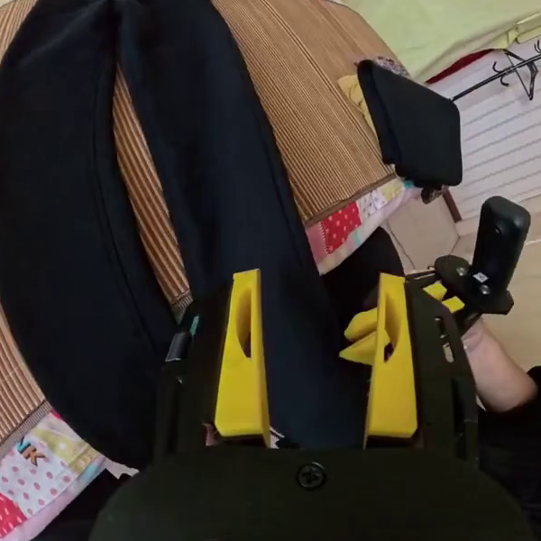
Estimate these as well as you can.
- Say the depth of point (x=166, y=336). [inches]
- Approximately 8.1 inches.
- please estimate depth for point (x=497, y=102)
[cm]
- Around 107.0 centimeters.
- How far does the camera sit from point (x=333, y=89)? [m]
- Its depth is about 0.465 meters.
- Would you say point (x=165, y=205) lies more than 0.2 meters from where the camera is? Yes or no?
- Yes
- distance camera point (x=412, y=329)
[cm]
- 8.1 centimeters or so.
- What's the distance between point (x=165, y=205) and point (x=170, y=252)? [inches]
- My estimate is 1.9 inches.
